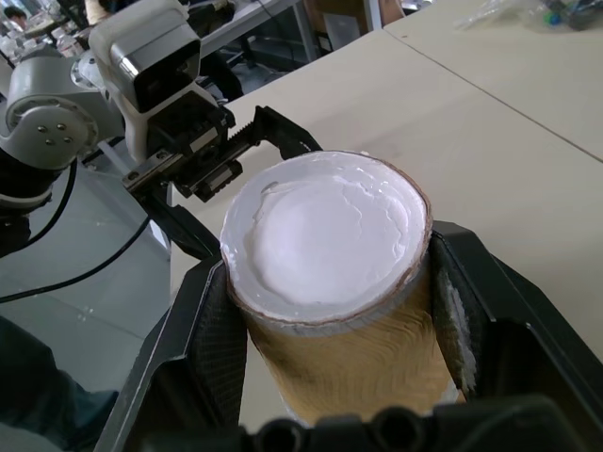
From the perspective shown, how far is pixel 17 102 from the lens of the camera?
0.755ft

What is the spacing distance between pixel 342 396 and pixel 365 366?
0.049 feet

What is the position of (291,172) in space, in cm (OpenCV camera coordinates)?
(-0.1, -1.4, 9.9)

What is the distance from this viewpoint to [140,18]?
0.531 feet

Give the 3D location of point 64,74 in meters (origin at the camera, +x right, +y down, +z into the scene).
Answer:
(-0.156, -0.102, 0.247)

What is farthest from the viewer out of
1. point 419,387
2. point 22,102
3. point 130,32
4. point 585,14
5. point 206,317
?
point 585,14

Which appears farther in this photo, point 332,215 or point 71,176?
point 71,176

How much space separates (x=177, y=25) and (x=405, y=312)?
0.16 meters

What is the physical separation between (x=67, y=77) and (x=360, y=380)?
0.27 meters

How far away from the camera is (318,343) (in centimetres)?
7.5

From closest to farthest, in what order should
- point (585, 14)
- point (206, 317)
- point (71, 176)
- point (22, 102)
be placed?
point (206, 317)
point (22, 102)
point (71, 176)
point (585, 14)

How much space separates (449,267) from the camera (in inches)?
2.84

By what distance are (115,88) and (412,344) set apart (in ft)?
0.60

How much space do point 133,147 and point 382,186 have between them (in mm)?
178

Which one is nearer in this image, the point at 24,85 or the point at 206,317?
the point at 206,317

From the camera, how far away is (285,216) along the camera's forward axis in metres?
0.09

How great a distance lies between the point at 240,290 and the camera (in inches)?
3.11

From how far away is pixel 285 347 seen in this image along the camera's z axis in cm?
7.9

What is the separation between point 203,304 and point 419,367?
53mm

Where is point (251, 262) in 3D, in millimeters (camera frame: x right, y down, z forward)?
(-10, 8, 84)

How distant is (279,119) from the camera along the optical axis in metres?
0.22

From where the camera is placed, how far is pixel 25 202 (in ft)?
0.93

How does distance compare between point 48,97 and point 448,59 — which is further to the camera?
point 448,59
